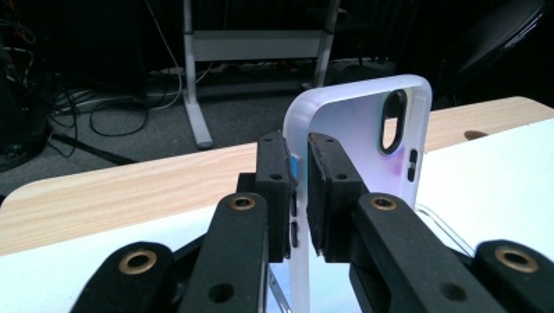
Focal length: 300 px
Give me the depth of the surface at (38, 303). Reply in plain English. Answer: Around 17 centimeters.
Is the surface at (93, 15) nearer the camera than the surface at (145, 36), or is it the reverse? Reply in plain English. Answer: Looks like the surface at (93, 15).
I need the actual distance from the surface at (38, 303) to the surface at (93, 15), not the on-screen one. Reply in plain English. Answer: 139 centimeters or so.
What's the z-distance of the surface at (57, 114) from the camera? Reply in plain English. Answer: The surface at (57, 114) sits about 142 centimeters away.
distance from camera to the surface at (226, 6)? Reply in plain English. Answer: It's 165 centimeters away.
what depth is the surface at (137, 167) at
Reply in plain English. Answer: Roughly 30 centimeters.
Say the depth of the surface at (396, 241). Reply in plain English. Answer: Estimated at 6 centimeters.
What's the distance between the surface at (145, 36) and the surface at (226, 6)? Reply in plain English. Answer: approx 46 centimeters
